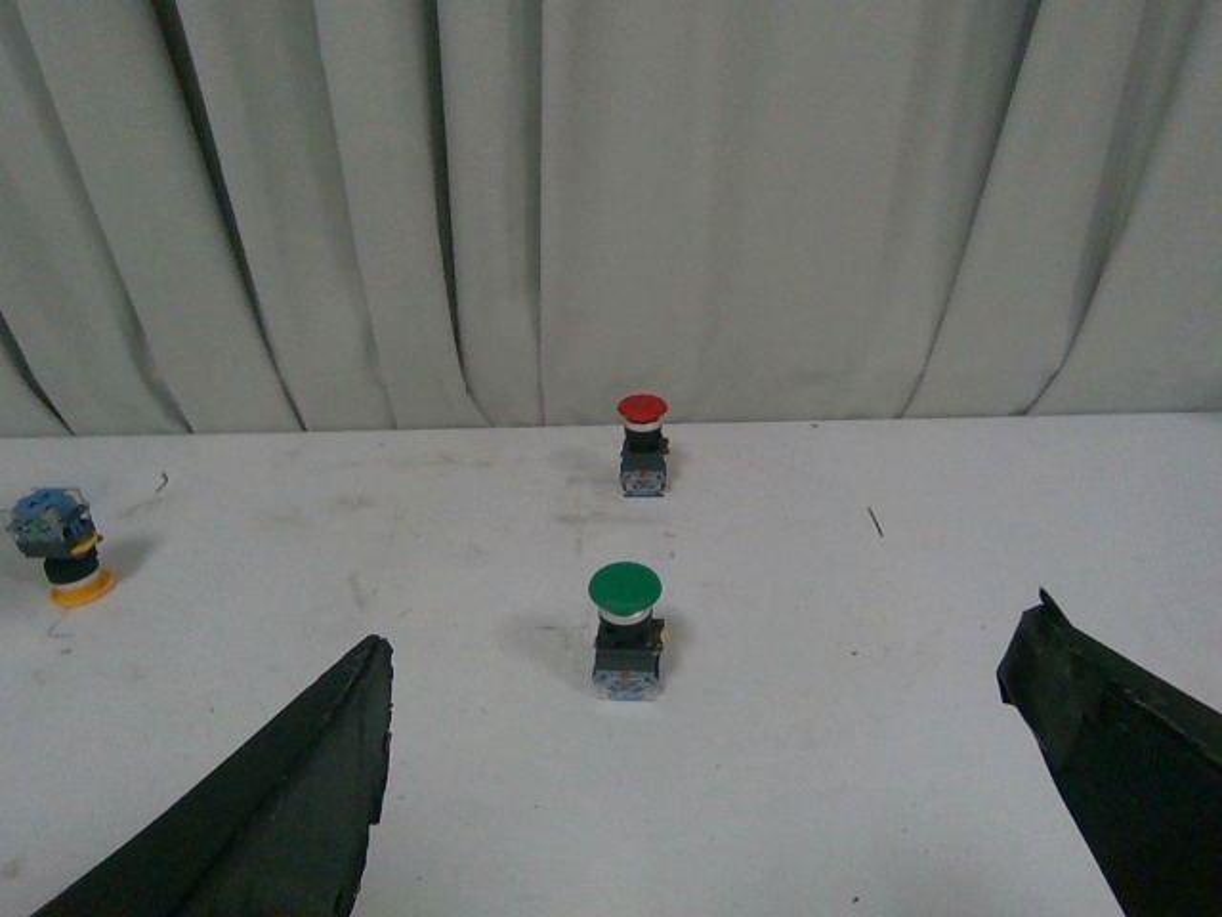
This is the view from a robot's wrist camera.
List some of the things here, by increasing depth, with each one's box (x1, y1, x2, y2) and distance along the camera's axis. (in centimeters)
- green push button: [588, 562, 663, 625]; 39.1 cm
- red push button: [619, 394, 668, 426]; 57.5 cm

